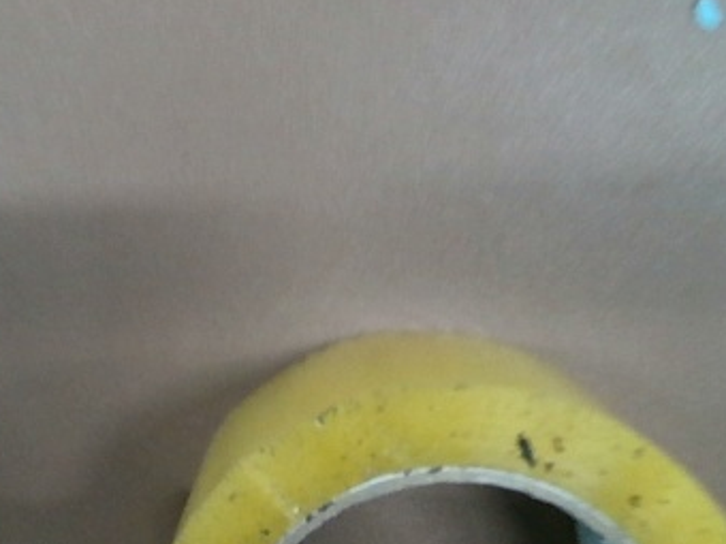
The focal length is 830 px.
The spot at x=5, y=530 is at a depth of 19 cm.
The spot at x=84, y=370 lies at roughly 18 cm from the camera.
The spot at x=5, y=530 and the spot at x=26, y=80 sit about 11 cm from each other.
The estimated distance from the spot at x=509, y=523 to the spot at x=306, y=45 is 12 cm.
